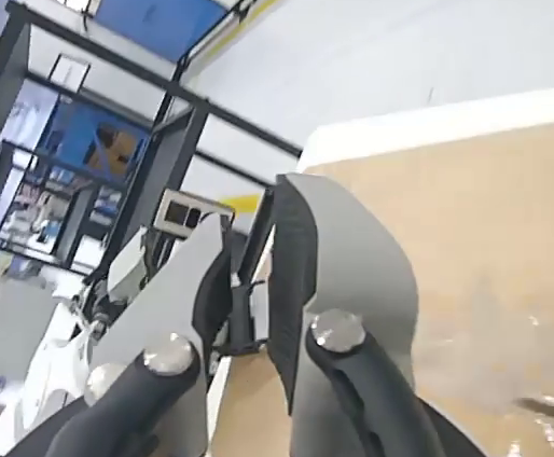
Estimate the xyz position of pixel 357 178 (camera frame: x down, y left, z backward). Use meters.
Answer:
(-0.033, -0.052, -0.357)

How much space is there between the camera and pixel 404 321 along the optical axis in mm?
95

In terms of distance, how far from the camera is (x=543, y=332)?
211mm

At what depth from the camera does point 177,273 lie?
0.354 feet

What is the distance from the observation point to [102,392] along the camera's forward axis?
0.266 feet

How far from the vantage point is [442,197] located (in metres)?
0.29

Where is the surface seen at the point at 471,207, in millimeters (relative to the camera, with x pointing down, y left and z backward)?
(-10, -96, -266)

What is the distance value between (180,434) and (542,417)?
16.5 centimetres

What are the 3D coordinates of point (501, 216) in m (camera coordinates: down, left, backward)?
(-0.005, -0.105, -0.249)

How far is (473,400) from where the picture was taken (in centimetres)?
22.3

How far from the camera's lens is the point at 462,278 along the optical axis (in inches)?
9.91

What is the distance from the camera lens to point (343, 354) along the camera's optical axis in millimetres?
82

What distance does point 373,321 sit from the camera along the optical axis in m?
0.09
